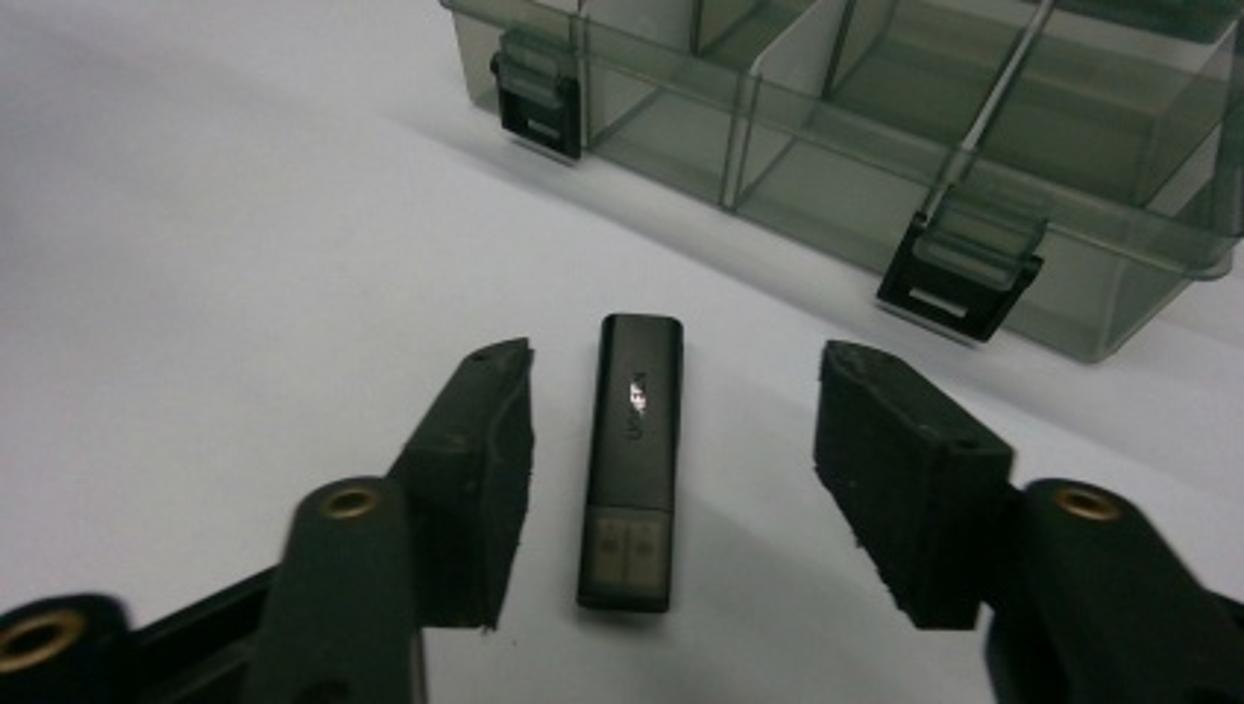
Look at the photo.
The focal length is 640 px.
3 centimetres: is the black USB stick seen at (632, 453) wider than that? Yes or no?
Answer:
No.
